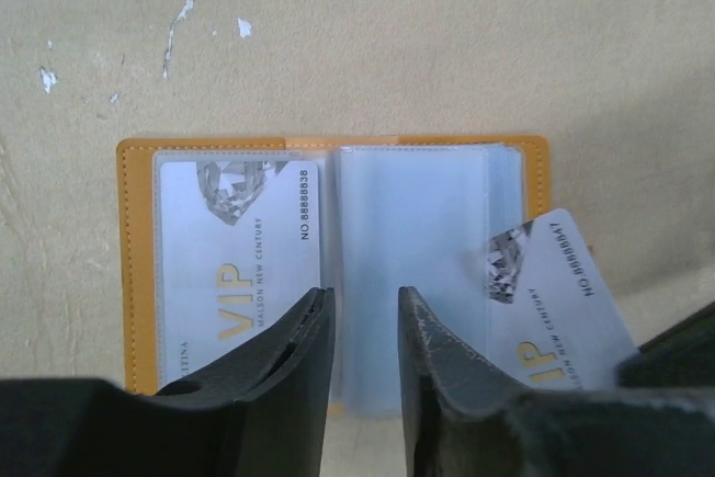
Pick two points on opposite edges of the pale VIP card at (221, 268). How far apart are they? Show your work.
Real span ≈ 5.6 cm
Edges: (157, 269), (319, 267)
Apparent span = sqrt((319 - 157)^2 + (269 - 267)^2) = 162 px
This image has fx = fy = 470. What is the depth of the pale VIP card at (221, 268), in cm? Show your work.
Distance = focal length * real span / apparent span = 470 * 5.6 / 162 = 16.2 cm
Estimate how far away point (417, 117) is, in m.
0.18
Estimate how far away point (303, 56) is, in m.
0.18
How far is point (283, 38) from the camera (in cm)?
17.6
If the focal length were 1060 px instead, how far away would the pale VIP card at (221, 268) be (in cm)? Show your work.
Distance = focal length * real span / apparent span = 1060 * 5.6 / 162 = 36.6 cm
